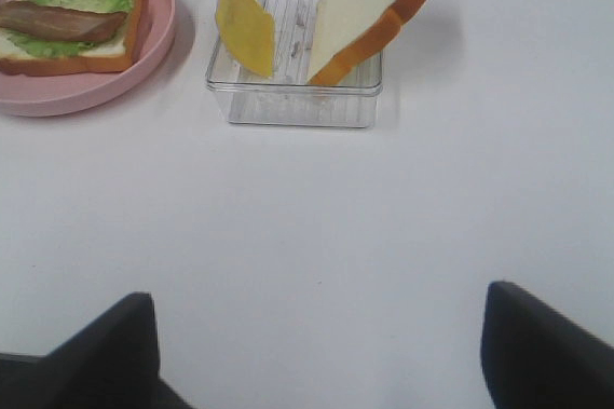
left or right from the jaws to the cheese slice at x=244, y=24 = left
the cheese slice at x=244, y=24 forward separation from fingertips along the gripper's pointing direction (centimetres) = 38
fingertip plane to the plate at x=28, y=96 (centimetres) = 37
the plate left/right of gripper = left
